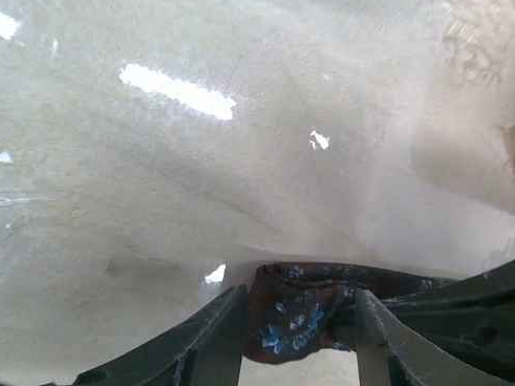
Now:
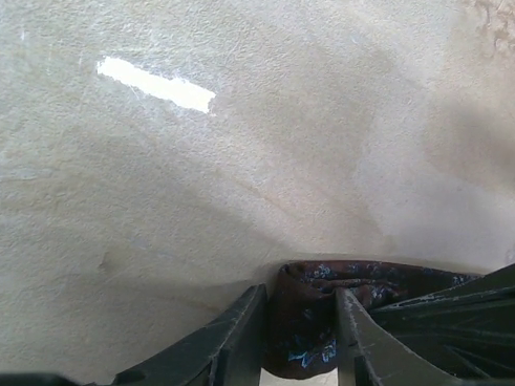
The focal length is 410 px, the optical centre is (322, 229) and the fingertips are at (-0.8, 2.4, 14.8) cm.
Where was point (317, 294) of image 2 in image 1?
[291, 291]
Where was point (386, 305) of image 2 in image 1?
[356, 304]
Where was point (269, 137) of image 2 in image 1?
[250, 163]
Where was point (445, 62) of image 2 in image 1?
[414, 92]
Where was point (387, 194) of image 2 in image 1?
[361, 209]
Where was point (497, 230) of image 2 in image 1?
[473, 240]
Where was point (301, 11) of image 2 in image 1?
[278, 55]
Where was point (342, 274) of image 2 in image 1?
[315, 274]
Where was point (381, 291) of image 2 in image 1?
[351, 290]
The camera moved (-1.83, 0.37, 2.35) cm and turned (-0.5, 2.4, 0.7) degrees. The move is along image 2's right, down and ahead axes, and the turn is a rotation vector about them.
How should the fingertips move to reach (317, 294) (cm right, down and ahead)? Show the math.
Match in image 1: (291, 291)
Lens distortion: small
Without the rotation = (291, 291) rotated by (0.5, -2.4, -0.7) degrees = (274, 288)
Shift in x = 274 - 317 = -43 px
Pixels from centre = 274 - 322 = -48 px
Depth = (focal length * move right - pixels from centre * move ahead) / shift = (410 * (-1.83) - (-48) * 2.35) / (-43) = (-750.3 - (-112.8)) / (-43) = -637.5 / (-43) = 14.8 cm
Right of the camera = (x - centre x) * depth / focal length = (317 - 322) * 14.8 / 410 = -0.2 cm
Down from the camera = (y - centre y) * depth / focal length = (294 - 229) * 14.8 / 410 = 2.3 cm
Offset = (right, down, depth) - fingertips = (-0.2, 2.3, 14.8) - (-0.8, 2.4, 14.8) = (0.6, -0.1, 0.0) cm
Between the fingers? yes
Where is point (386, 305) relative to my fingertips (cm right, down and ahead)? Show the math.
Match in image 1: (356, 304)
Lens distortion: small
Without the rotation = (356, 304) rotated by (0.5, -2.4, -0.7) degrees = (340, 300)
Shift in x = 340 - 386 = -46 px
Pixels from centre = 340 - 322 = 18 px
Depth = (focal length * move right - pixels from centre * move ahead) / shift = (410 * (-1.83) - 18 * 2.35) / (-46) = (-750.3 - 42.3) / (-46) = -792.6 / (-46) = 17.2 cm
Right of the camera = (x - centre x) * depth / focal length = (386 - 322) * 17.2 / 410 = 2.7 cm
Down from the camera = (y - centre y) * depth / focal length = (305 - 229) * 17.2 / 410 = 3.2 cm
Offset = (right, down, depth) - fingertips = (2.7, 3.2, 17.2) - (-0.8, 2.4, 14.8) = (3.5, 0.8, 2.4) cm
Between the fingers? no
